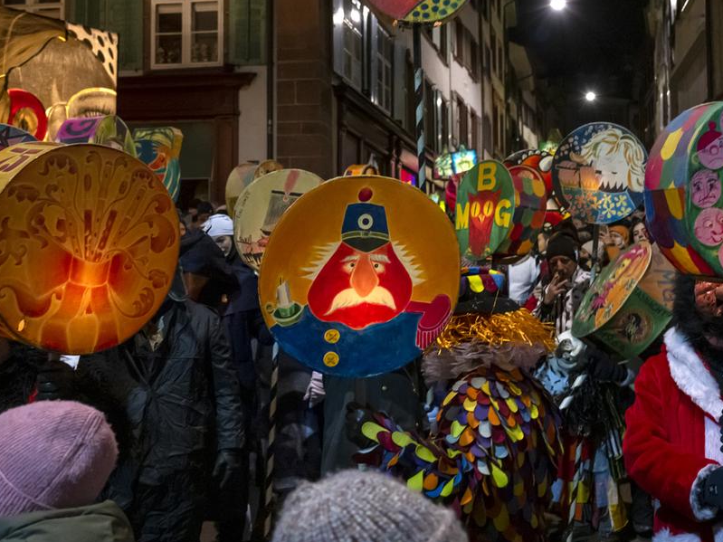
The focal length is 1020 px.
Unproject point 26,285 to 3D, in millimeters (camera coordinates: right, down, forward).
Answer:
(-981, 43, 3005)

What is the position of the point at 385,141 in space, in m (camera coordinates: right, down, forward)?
(0.56, -2.96, 23.34)

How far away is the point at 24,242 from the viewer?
3009mm

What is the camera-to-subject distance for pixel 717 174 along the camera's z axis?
3.45m

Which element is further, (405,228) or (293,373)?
(293,373)

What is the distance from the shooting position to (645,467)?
3.79m

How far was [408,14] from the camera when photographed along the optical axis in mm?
4762

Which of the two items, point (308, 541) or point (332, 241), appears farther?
point (332, 241)

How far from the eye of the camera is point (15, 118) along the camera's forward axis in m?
6.78

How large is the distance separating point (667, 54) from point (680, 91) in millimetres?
10041

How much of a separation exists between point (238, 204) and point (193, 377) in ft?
3.74

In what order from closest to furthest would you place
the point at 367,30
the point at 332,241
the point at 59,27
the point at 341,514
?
the point at 341,514 < the point at 332,241 < the point at 59,27 < the point at 367,30

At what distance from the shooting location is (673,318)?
13.4 ft

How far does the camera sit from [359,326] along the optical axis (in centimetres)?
359

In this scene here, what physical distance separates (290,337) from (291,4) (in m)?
15.1

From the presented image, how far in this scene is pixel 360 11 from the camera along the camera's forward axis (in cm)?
2084

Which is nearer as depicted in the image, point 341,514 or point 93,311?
point 341,514

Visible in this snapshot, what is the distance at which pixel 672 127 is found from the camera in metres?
3.65

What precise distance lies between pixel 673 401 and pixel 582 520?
3.46 metres

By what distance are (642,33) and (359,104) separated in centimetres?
2608

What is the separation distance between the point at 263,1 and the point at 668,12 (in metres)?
13.0

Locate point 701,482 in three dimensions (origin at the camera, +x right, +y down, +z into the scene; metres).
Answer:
(1.21, 0.75, 3.58)

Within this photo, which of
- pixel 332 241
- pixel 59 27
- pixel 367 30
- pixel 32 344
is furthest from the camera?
pixel 367 30
